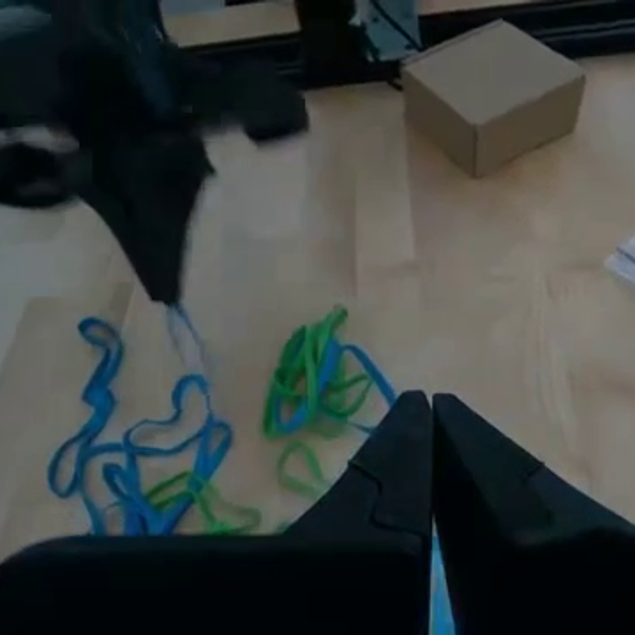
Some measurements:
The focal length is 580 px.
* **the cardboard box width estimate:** 12.6 cm
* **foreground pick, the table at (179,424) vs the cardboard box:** The table
